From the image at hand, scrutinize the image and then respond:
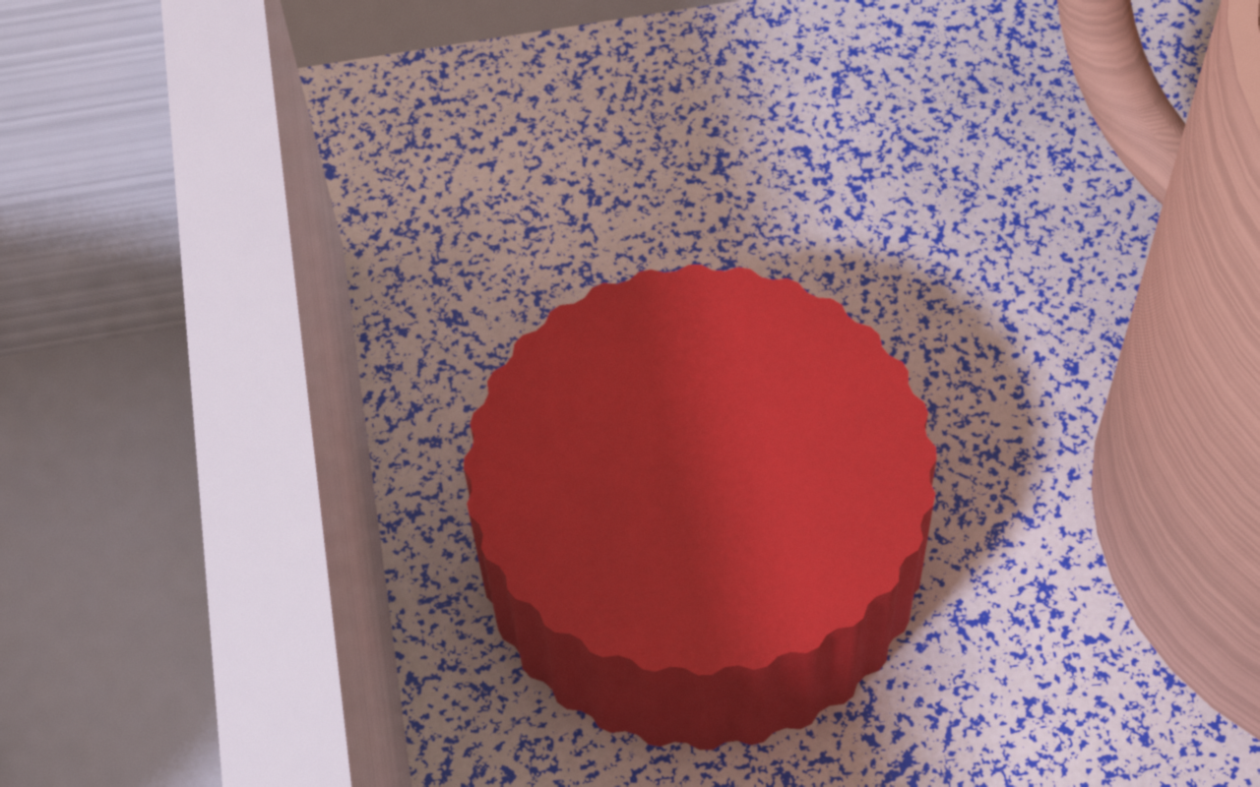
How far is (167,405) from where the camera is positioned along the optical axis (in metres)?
0.309

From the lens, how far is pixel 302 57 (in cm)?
34.7

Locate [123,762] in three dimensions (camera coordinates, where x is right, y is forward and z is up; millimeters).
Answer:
(-65, 280, -48)

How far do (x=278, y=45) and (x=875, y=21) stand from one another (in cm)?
11.7

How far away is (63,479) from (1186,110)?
176mm

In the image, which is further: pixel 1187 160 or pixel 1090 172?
pixel 1090 172

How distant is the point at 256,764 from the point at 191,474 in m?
0.106

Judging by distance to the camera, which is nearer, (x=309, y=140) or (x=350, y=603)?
(x=350, y=603)

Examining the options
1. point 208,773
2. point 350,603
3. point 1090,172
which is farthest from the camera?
point 1090,172

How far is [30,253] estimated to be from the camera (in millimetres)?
295

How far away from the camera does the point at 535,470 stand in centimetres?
27.7

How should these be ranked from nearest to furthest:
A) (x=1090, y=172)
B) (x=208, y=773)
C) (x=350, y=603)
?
1. (x=350, y=603)
2. (x=208, y=773)
3. (x=1090, y=172)

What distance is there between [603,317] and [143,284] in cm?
6.7

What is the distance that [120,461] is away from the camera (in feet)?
0.998

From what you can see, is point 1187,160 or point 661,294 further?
point 661,294

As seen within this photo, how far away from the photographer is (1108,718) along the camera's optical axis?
0.925 feet

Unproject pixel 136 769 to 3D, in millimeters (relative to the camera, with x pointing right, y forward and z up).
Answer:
(-63, 280, -48)

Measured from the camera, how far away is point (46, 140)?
277 millimetres

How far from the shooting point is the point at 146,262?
0.989 feet

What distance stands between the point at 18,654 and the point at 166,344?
0.167ft

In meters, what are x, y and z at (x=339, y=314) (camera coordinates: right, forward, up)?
(-0.039, 0.292, 0.011)

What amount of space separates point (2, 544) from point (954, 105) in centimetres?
15.5

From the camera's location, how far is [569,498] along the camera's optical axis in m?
0.275
